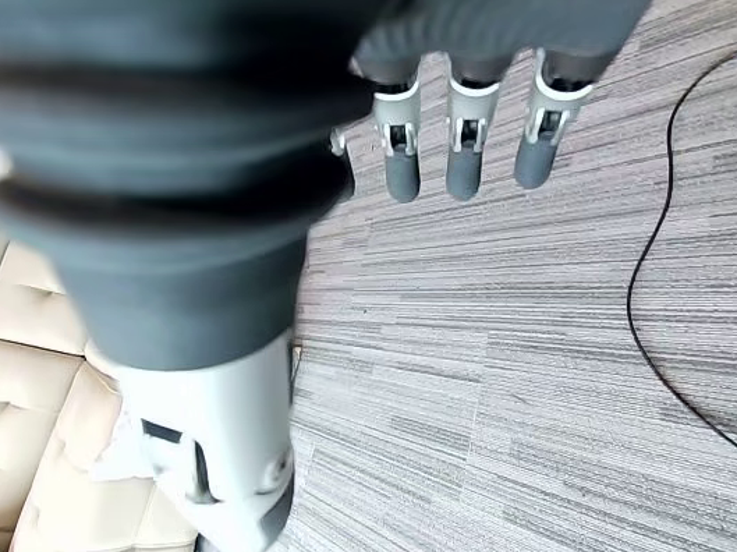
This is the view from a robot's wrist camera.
- In terms of distance from the camera, does the spot at pixel (x=64, y=400) exceed the spot at pixel (x=475, y=299)?
a. Yes
b. No
- a
- In terms of distance from the camera, does the spot at pixel (x=353, y=273) exceed the spot at pixel (x=468, y=385)?
a. Yes
b. No
- a
- In terms of distance from the camera, does the spot at pixel (x=233, y=515) exceed the spot at pixel (x=236, y=307)?
a. No
b. Yes
- b
- Tell me how far into the scene the spot at pixel (x=588, y=541) sits, measured from the camera.
a. 0.59 m
b. 0.89 m
- a
